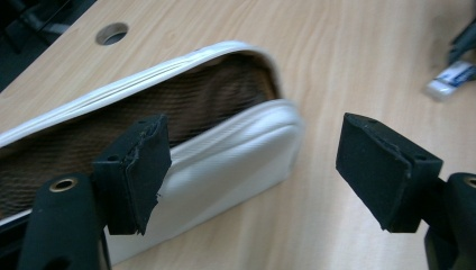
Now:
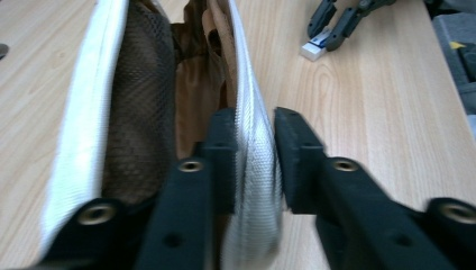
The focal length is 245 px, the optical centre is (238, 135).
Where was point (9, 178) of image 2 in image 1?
hidden
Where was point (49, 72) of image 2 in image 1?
[164, 51]
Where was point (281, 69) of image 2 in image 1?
[387, 67]
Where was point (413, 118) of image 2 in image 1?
out of view
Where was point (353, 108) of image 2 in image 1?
[468, 116]
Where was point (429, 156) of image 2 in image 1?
out of view
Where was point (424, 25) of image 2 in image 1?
out of view
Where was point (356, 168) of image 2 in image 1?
on the gripper
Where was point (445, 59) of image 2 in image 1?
out of view
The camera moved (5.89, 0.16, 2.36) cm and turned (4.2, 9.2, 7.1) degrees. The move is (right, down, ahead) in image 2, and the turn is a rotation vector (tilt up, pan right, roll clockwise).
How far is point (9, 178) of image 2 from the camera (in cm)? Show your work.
Same point in image 1: hidden, so can't triangulate
Depth by eye: about 20.1 cm
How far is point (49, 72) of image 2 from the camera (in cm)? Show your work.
Same point in image 1: (164, 51)
Lens distortion: small
Without the rotation = (164, 51) rotated by (-4.2, -9.2, -7.1) degrees = (111, 78)
Parallax in x = 111 - 49 = 62 px
Pixels from centre = 111 - 238 = -127 px
Depth = (focal length * move right - pixels from centre * move ahead) / parallax = (245 * 5.89 - (-127) * 2.36) / 62 = (1443.05 - (-299.72)) / 62 = 1742.77 / 62 = 28.1 cm
